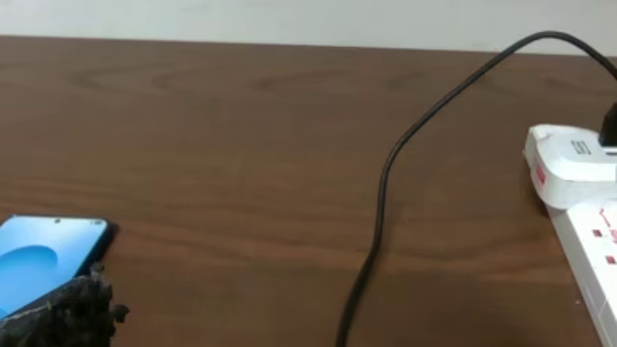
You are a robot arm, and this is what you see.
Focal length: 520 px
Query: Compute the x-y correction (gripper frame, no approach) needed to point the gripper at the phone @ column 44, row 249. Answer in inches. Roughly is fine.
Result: Move 8 in left and 5 in down.
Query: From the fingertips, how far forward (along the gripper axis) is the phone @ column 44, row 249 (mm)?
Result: The phone @ column 44, row 249: 186 mm.
